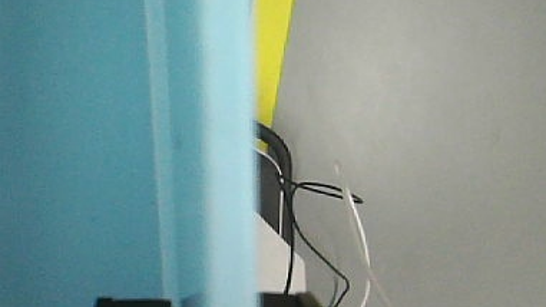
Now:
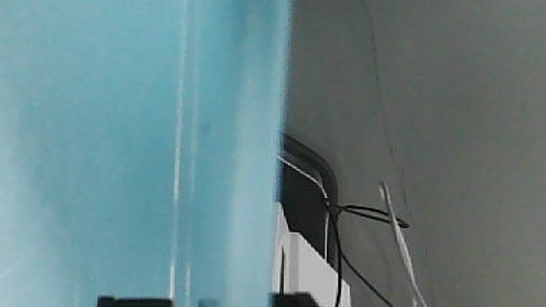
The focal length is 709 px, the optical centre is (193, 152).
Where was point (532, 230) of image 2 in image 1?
[480, 204]
